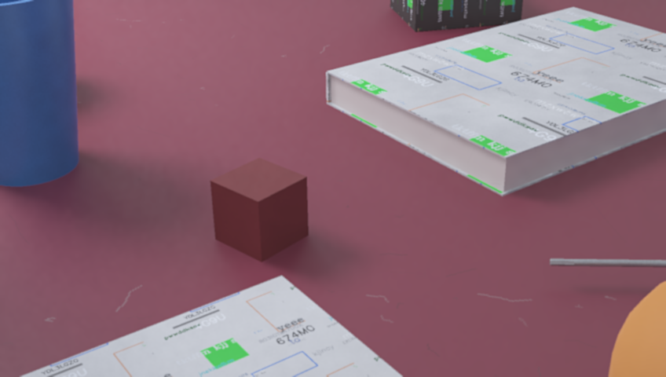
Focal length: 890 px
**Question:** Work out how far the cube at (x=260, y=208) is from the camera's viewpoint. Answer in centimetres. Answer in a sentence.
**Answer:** In this image, the depth of the cube at (x=260, y=208) is roughly 39.9 cm.

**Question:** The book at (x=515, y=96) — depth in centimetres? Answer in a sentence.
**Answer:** The camera is separated from the book at (x=515, y=96) by 52.9 cm.

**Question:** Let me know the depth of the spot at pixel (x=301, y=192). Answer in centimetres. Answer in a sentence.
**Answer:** In this image, the depth of the spot at pixel (x=301, y=192) is roughly 41.8 cm.

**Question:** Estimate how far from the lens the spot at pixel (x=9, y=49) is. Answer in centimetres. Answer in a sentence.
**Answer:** The distance between the lens and the spot at pixel (x=9, y=49) is 44.0 cm.

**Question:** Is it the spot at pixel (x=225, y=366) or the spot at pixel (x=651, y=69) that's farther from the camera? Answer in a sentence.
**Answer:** Of the pair the spot at pixel (x=225, y=366) and the spot at pixel (x=651, y=69), the one farther out is the spot at pixel (x=651, y=69).

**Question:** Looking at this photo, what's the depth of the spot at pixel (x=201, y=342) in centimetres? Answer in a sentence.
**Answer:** The spot at pixel (x=201, y=342) lies at roughly 35.9 cm from the camera.

